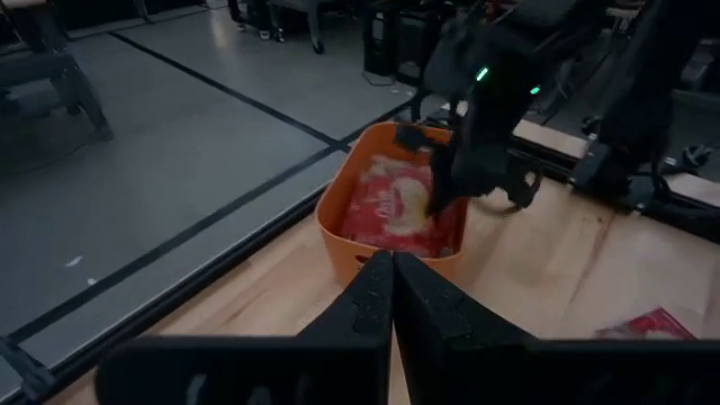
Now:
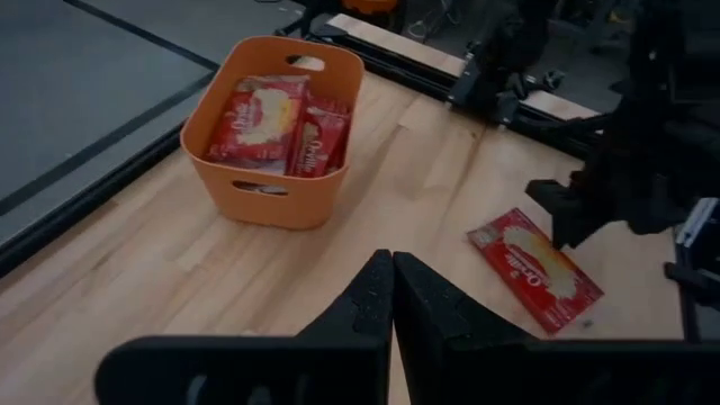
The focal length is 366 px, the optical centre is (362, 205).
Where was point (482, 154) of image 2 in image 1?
[612, 242]
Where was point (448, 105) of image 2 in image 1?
[569, 187]
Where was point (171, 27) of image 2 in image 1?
[300, 109]
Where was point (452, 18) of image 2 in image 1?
[565, 93]
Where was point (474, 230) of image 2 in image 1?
[605, 328]
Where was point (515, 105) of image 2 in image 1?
[653, 190]
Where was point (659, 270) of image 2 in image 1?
out of view
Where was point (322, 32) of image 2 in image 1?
[437, 115]
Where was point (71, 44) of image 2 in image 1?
[224, 124]
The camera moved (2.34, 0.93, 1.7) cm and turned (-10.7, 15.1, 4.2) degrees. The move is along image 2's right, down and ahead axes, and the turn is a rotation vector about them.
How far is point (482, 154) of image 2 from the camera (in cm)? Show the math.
Same point in image 1: (612, 242)
Lens distortion: small
With the camera's turn undone = (612, 242) rotated by (10.7, -15.1, -4.2) degrees = (489, 160)
Parallax in x = 489 - 482 = 7 px, too small to triangulate
Estimated depth ≈ 65.3 cm
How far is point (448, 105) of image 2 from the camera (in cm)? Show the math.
Same point in image 1: (569, 187)
Lens distortion: small
With the camera's turn undone = (569, 187) rotated by (10.7, -15.1, -4.2) degrees = (456, 111)
Parallax in x = 456 - 448 = 8 px, too small to triangulate
Estimated depth ≈ 73.3 cm
